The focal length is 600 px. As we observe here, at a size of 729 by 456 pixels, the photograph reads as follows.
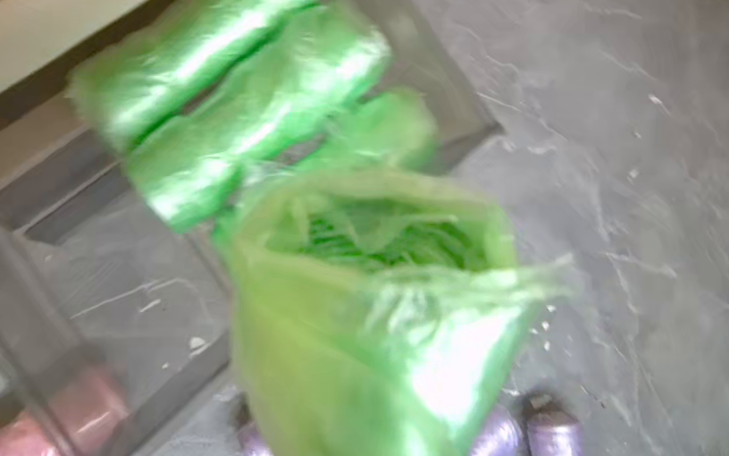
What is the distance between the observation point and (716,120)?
510 millimetres

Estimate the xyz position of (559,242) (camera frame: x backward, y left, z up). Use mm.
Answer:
(-466, -148, -7)

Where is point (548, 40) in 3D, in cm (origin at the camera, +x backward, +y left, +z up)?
(-47.9, -15.2, 14.6)

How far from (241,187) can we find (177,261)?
0.192m

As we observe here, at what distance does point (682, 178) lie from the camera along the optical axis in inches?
19.50

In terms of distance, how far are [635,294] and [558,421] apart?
0.117 m

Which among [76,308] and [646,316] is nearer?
[76,308]

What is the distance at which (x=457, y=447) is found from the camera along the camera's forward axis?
2.72 inches

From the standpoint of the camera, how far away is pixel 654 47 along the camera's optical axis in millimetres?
502

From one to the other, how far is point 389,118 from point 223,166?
0.230ft

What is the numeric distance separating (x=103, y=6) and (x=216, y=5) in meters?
0.057

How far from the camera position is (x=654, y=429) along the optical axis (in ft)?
1.546

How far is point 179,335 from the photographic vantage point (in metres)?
0.404

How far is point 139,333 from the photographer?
400 millimetres

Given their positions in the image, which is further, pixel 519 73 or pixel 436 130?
pixel 519 73

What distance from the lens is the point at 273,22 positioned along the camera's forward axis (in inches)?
9.48

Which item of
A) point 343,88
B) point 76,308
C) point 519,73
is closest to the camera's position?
point 343,88
